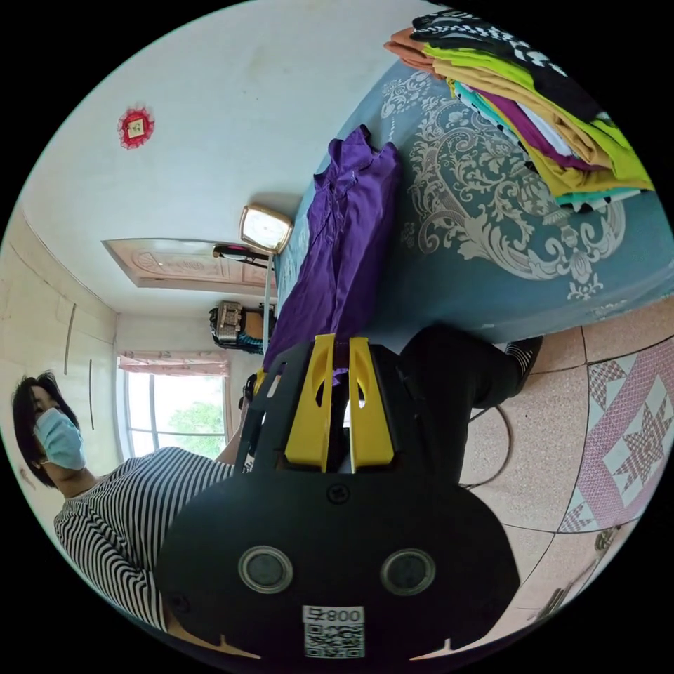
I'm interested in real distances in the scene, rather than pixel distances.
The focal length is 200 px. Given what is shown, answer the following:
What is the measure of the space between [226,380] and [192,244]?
252.7 cm

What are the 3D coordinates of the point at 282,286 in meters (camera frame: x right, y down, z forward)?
(-0.421, -0.399, 1.378)

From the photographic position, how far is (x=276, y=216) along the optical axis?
46.46 inches

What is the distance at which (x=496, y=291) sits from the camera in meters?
0.211

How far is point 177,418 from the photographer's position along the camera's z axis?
2.780 metres

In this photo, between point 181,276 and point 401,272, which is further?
point 181,276

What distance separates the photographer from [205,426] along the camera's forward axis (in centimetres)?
301.4

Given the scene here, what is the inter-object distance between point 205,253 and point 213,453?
3.551m

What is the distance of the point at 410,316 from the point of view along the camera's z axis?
0.348m

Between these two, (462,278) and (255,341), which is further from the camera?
(255,341)

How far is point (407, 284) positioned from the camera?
0.339 m

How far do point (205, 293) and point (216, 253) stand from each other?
1111mm

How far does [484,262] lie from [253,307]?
3.226 m

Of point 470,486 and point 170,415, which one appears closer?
point 470,486

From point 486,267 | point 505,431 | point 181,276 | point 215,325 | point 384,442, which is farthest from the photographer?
point 215,325

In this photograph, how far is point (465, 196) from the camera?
22.2 cm

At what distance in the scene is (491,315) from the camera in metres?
0.243

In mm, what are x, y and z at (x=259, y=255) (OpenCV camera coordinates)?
(-758, -801, 1664)

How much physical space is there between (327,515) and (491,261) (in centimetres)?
30.0

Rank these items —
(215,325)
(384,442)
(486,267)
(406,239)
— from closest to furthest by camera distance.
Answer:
(384,442), (486,267), (406,239), (215,325)

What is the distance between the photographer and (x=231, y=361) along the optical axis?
328.2 cm

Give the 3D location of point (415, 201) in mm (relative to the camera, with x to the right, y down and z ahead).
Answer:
(154, -284, 324)

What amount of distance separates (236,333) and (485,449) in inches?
119.36
